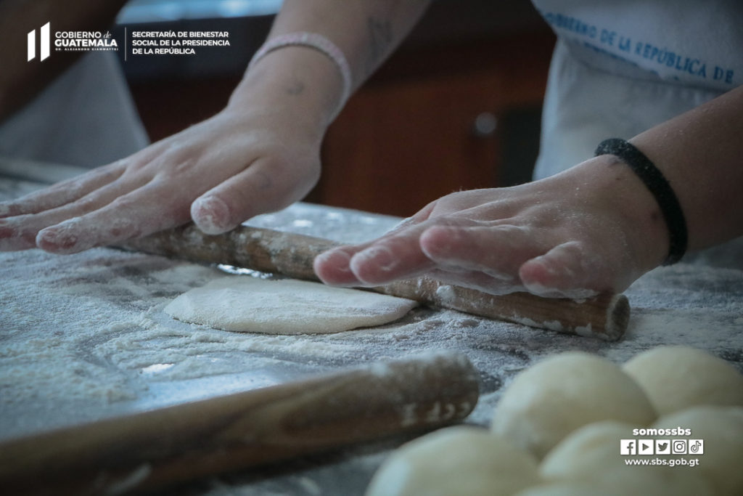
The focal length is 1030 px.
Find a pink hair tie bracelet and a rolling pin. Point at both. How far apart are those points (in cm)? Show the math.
Pink hair tie bracelet: at (317, 46), depth ≈ 69.0 cm
Rolling pin: at (424, 290), depth ≈ 53.0 cm
Difference across the image ≈ 17.0 cm
Depth difference = 69.0 − 53.0 = 16.0 cm
Total distance = √(difference across the image² + depth difference²) = √(17.0² + 16.0²) = 23.3 cm
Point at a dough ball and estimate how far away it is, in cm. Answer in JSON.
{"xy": [284, 307], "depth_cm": 51.4}
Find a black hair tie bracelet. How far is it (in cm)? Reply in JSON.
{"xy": [655, 189], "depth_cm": 50.5}
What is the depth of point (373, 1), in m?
0.712
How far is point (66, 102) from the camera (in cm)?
93.3
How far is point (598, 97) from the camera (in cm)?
69.1
